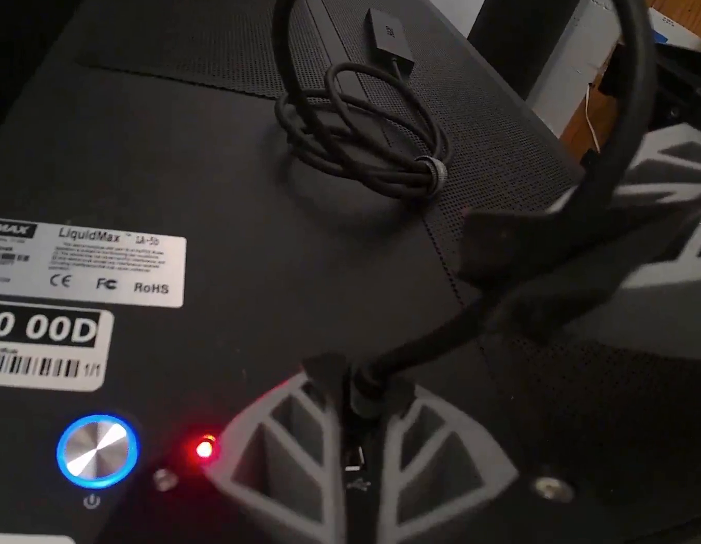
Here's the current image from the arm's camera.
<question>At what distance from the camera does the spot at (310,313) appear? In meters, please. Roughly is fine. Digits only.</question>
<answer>0.16</answer>
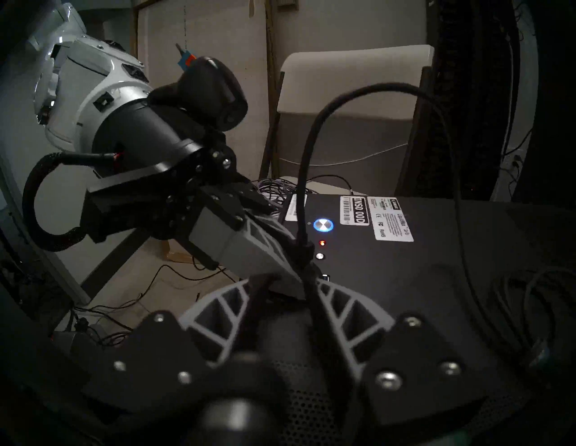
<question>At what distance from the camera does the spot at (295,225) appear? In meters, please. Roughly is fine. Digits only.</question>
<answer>0.20</answer>
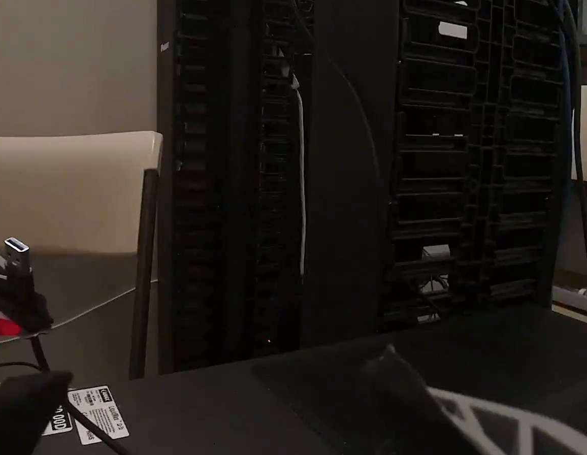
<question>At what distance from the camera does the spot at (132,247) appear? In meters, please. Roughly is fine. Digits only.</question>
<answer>0.76</answer>
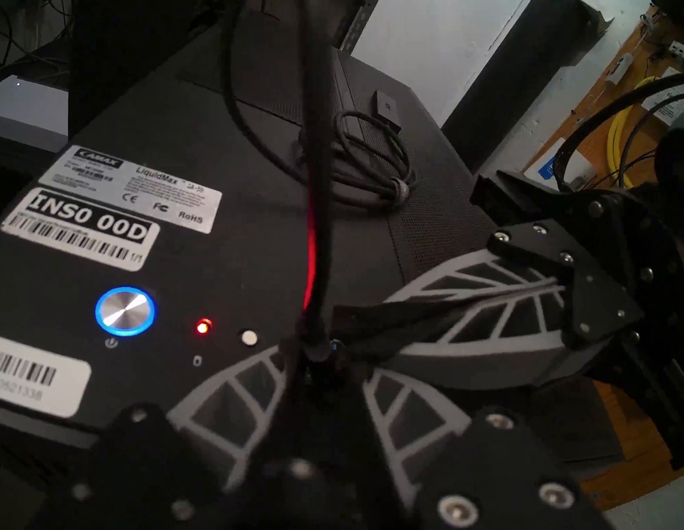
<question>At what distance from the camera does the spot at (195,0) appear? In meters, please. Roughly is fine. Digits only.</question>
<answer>0.30</answer>
